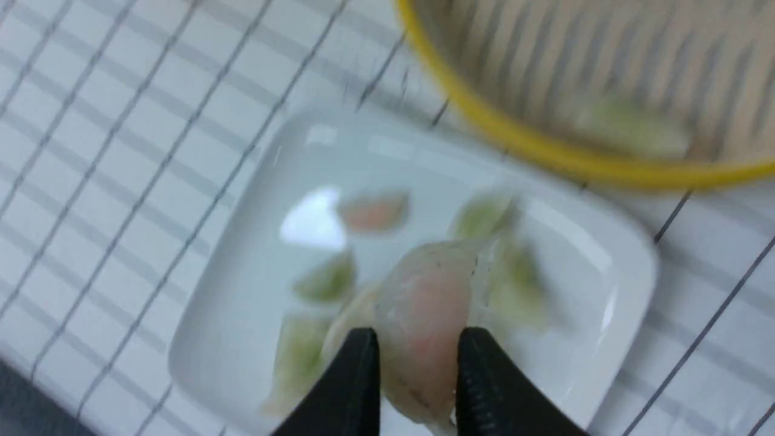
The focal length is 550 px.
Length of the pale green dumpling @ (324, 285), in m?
0.039

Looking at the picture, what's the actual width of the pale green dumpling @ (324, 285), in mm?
23

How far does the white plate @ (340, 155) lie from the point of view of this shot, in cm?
34.1

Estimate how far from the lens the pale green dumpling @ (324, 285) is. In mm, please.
337

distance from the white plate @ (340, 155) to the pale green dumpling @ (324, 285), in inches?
3.2

